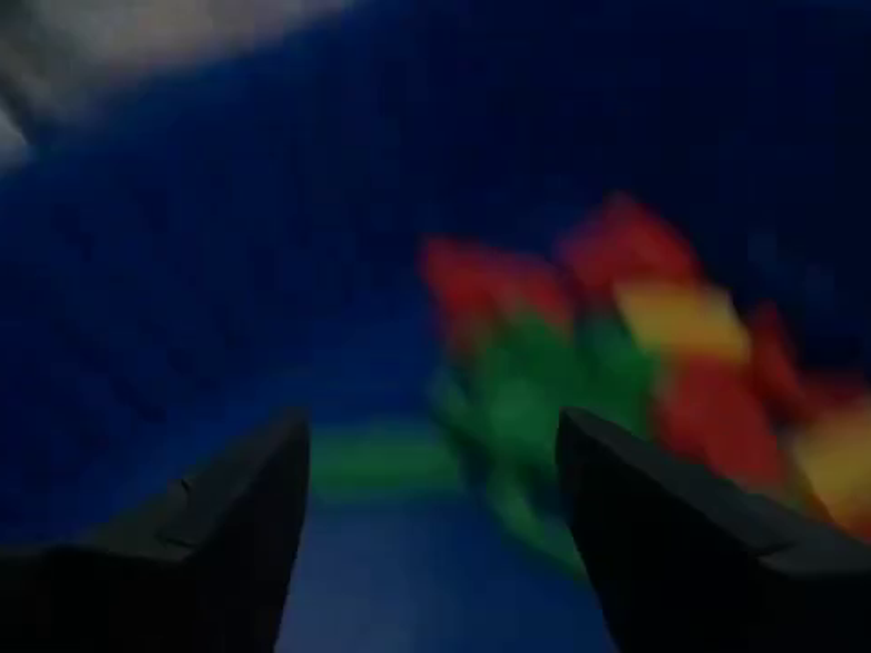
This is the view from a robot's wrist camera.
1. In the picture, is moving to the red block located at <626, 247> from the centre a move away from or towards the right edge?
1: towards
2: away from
1
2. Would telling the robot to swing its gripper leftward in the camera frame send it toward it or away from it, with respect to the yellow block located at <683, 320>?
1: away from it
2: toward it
1
